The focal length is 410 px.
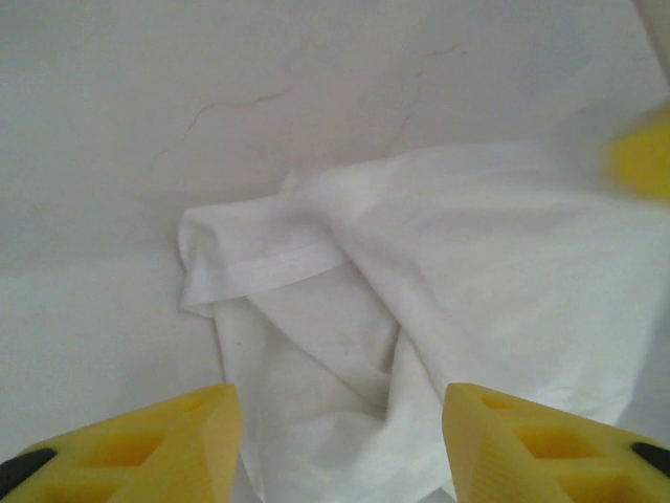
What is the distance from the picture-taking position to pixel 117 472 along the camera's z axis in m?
0.060

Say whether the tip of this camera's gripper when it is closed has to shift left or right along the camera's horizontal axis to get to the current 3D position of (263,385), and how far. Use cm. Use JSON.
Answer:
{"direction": "left", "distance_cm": 4.4}

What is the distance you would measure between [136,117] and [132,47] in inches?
2.28

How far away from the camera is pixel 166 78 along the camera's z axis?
1.004 ft

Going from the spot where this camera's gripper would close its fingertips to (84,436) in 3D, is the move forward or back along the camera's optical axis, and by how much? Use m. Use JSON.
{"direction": "back", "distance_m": 0.025}

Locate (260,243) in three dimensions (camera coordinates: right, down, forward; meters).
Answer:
(-0.047, -0.004, 0.255)

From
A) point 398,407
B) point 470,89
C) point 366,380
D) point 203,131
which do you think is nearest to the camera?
point 398,407

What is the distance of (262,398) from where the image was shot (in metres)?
0.234

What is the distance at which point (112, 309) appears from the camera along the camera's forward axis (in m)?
0.254

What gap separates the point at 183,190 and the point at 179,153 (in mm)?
28

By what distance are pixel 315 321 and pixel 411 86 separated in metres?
0.277

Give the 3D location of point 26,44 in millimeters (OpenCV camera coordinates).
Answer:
(-207, -138, 273)

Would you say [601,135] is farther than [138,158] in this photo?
Yes

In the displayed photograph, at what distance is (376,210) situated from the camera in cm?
24.0

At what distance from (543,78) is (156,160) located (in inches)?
18.04

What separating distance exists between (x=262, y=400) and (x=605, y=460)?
199mm

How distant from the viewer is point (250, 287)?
246 millimetres

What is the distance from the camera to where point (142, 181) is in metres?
0.280

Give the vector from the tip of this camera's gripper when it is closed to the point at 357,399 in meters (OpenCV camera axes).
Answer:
(0.011, 0.047, 0.134)

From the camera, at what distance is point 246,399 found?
0.268 meters

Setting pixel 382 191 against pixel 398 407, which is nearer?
pixel 398 407

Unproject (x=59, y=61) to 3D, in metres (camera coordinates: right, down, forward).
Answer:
(-0.189, -0.129, 0.278)

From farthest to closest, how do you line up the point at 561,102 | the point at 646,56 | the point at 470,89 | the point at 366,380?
the point at 646,56
the point at 561,102
the point at 470,89
the point at 366,380

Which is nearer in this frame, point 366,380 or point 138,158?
point 366,380

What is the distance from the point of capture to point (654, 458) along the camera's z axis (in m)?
0.061

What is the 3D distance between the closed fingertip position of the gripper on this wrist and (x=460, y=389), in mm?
26

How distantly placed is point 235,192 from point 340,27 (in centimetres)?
20.3
